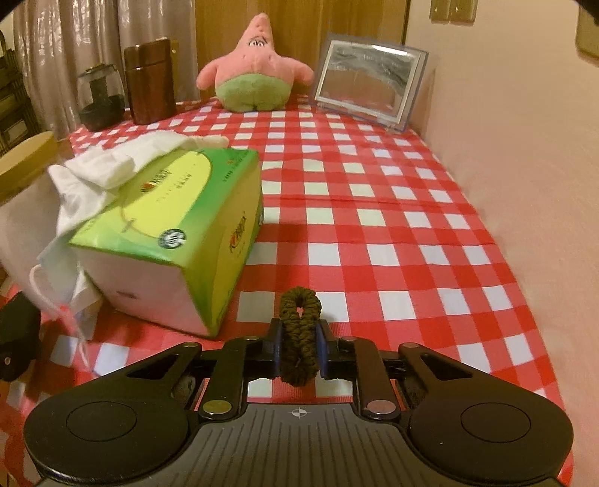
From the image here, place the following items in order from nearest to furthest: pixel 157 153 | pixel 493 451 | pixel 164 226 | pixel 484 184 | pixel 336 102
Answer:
1. pixel 493 451
2. pixel 164 226
3. pixel 157 153
4. pixel 484 184
5. pixel 336 102

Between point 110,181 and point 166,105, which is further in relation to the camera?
point 166,105

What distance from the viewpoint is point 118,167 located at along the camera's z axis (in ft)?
0.479

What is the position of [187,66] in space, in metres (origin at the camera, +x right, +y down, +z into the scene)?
(-0.285, -0.495, 0.551)

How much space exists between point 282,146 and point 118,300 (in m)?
0.324

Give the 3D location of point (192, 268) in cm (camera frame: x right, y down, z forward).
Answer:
(-5.5, 0.4, 13.8)

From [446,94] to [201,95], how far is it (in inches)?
22.86

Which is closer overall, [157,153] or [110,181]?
[110,181]

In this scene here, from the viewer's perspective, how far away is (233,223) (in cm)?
18.8

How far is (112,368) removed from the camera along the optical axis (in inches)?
6.42

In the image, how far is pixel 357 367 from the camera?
7.6 centimetres

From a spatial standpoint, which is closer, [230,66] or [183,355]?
[183,355]

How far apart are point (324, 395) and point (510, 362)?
0.160 meters

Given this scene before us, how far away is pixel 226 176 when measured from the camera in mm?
182

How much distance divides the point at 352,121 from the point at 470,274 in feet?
1.279

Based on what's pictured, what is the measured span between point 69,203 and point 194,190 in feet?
0.336

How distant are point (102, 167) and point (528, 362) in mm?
367

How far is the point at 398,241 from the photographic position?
26.5 centimetres

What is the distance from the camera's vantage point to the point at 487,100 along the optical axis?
0.264m

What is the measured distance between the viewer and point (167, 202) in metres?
0.157

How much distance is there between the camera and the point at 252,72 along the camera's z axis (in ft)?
1.471

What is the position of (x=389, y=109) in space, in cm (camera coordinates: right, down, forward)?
(17.1, -28.1, 45.2)

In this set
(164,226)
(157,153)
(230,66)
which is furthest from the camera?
(230,66)
